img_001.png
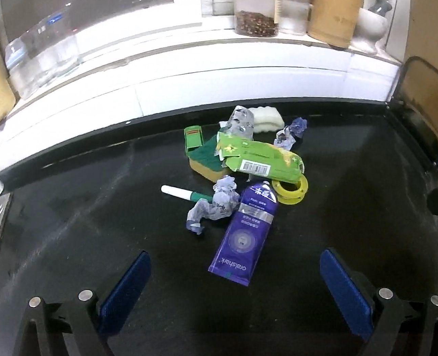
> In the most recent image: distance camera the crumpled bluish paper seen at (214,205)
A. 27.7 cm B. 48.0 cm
A
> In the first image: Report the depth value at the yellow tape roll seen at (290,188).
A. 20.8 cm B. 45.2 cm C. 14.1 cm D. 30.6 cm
D
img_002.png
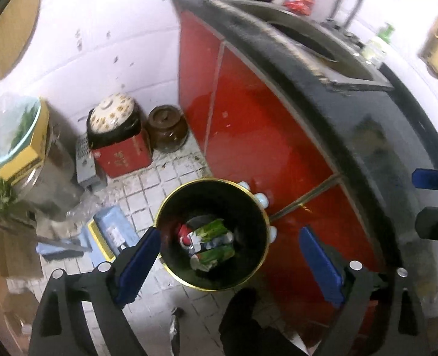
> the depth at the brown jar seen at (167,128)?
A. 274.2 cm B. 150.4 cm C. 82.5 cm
C
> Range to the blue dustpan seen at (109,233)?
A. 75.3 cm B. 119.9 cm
A
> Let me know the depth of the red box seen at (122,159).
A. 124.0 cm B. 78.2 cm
B
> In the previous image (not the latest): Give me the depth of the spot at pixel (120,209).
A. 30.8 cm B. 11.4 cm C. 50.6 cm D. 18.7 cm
A
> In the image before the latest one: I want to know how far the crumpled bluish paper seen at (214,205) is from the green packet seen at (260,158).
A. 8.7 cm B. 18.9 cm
A
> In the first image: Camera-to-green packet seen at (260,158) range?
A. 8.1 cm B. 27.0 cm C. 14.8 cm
B
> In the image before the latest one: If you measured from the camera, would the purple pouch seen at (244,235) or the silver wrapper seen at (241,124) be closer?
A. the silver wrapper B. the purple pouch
B
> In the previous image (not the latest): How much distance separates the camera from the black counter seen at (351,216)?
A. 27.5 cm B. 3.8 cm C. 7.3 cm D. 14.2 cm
A
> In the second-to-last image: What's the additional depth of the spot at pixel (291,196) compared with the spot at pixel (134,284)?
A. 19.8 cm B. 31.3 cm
A
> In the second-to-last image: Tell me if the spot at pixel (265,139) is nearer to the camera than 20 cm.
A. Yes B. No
B
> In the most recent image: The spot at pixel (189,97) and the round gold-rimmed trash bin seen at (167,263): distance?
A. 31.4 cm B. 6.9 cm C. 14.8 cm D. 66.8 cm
D
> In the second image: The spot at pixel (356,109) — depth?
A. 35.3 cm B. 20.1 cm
B
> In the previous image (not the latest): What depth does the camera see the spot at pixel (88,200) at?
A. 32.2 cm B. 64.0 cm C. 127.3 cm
A
